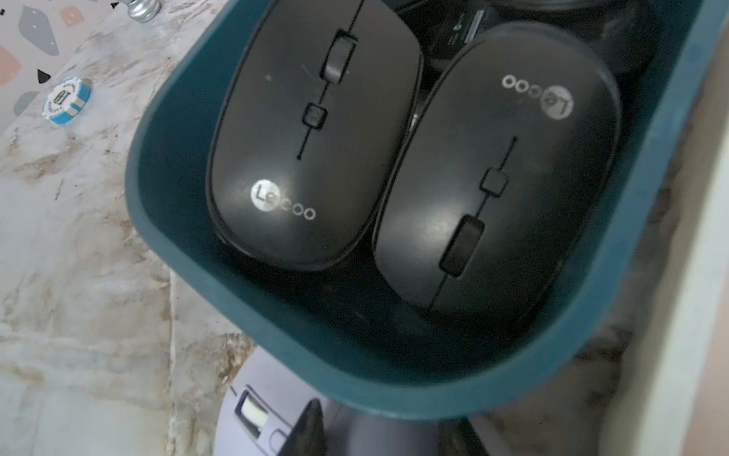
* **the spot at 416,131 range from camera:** 0.103 meters
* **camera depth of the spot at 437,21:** 0.146 meters
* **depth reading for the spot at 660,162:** 0.069 meters
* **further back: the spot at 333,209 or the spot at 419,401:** the spot at 333,209
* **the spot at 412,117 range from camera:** 0.110 meters
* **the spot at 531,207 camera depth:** 0.091 meters
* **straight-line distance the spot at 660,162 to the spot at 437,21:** 0.110 meters
